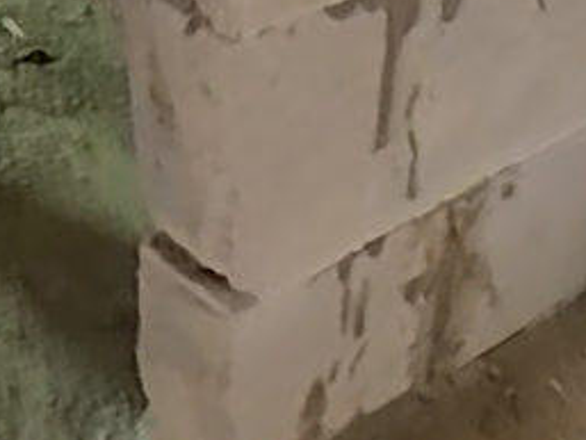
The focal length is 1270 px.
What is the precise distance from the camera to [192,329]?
81.8cm

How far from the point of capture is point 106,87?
53.28 inches

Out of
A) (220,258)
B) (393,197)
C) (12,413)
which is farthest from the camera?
(12,413)

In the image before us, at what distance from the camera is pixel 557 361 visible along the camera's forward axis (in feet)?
3.466

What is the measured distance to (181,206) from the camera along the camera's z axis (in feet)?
2.522

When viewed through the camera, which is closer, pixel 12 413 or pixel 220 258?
pixel 220 258

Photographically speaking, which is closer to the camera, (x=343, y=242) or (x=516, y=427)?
(x=343, y=242)

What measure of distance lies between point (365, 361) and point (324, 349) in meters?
0.060

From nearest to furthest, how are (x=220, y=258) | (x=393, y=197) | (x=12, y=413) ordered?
(x=220, y=258), (x=393, y=197), (x=12, y=413)

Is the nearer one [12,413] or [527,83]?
[527,83]

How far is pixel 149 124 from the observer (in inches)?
29.82

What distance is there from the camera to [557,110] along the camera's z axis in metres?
0.903

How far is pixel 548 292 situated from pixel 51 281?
16.61 inches

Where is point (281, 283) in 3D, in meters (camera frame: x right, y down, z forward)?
(-0.007, 0.040, 0.794)

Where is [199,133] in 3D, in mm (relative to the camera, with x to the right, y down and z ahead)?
(-51, -47, 700)

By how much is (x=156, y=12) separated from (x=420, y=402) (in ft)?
1.452

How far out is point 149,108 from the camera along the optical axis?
749 mm

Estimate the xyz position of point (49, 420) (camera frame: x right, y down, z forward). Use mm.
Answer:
(-184, 152, 975)

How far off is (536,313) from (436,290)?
149mm

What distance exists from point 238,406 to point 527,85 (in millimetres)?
290

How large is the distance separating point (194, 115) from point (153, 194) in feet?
0.368

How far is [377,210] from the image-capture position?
0.828 m

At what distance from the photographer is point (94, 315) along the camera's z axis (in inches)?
42.18
